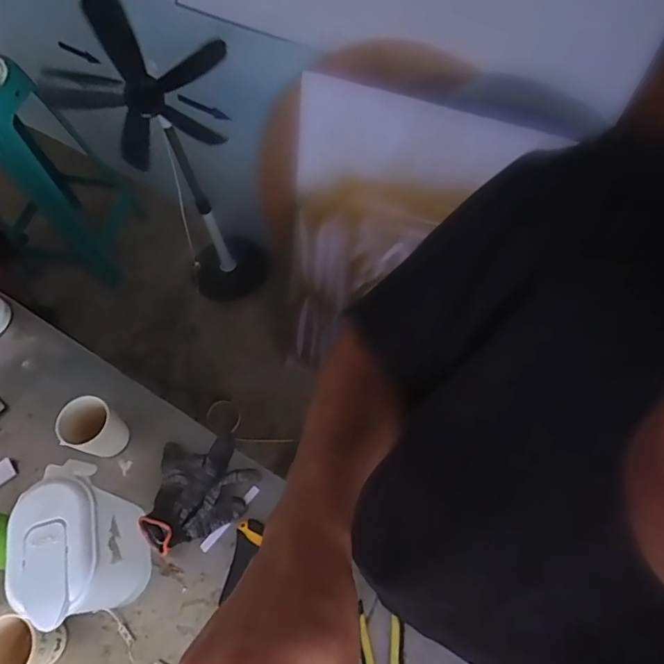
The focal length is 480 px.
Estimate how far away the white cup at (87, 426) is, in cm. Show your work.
Edge pixels: (54, 430), (129, 430)
True span ≈ 11.0 cm
Span in pixels = 129 - 54 = 75 px
Distance from the camera = focal length × true span / span in pixels = 480 × 11.0 / 75 = 70.4 cm
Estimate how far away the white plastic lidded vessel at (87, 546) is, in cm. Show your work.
Edge pixels: (49, 465), (49, 631)
True span ≈ 21.0 cm
Span in pixels = 631 - 465 = 166 px
Distance from the camera = focal length × true span / span in pixels = 480 × 21.0 / 166 = 60.7 cm
